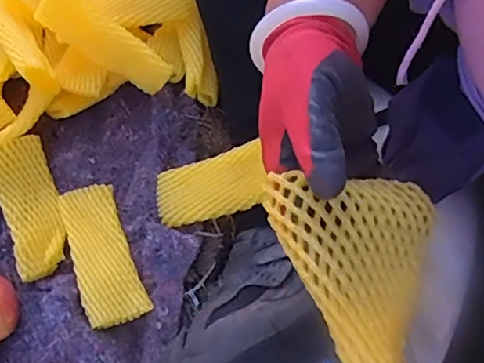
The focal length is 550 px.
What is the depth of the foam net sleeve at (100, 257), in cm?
56.8
